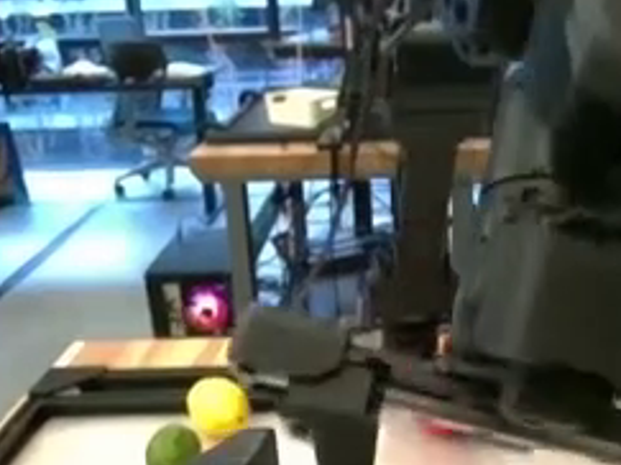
- What's the depth to the surface at <614, 154>? (Unit: feet) Digits only.
= 0.8
- distance the surface at <614, 154> and the surface at <328, 62>
(Unit: feet) Digits only.
= 11.2
- Depth-wise, which is further back, the surface at <269, 154> or the surface at <42, 203>?
= surface at <42, 203>
- Kindly provide the distance between the surface at <514, 420> and the surface at <190, 358>. (Unit: feet) Digits only.
= 2.3
- Camera distance of the surface at <244, 305>? (Unit: feet) Digits only.
= 7.5
- What depth would a depth sensor at the camera report for the surface at <514, 420>? (Unit: feet) Digits only.
= 0.8
- Measure the surface at <42, 203> to the surface at <244, 305>, straight line. (Unit: feet) Digits only.
= 8.8
- Camera-to-surface at <190, 358> range? (Unit: feet) Digits only.
= 3.0
